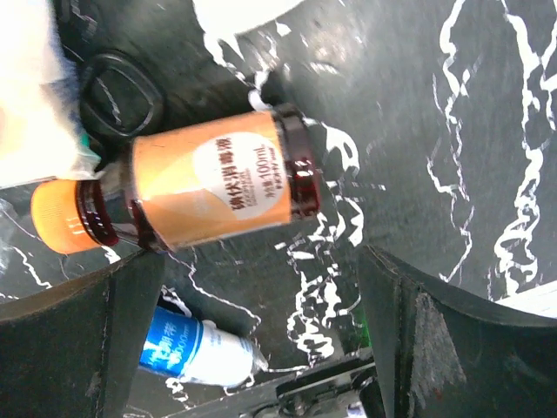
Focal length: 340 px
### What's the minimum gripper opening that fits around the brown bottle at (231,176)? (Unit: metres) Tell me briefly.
0.040 m

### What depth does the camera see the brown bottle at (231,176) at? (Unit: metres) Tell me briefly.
Around 0.112 m.

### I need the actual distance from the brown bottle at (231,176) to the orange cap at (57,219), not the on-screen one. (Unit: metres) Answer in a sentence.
It comes to 0.063 m.

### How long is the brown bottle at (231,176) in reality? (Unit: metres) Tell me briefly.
Probably 0.098 m.

